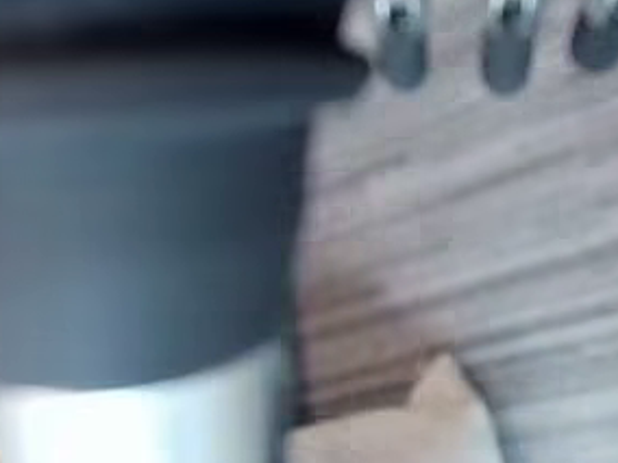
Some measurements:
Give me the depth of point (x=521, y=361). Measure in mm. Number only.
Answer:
524
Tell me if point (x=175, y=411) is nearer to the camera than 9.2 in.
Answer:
yes
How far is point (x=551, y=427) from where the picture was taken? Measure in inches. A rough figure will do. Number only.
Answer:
20
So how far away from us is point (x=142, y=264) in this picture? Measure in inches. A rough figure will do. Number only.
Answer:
4
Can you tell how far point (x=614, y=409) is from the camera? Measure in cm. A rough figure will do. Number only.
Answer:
48
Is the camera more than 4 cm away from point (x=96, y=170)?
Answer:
yes
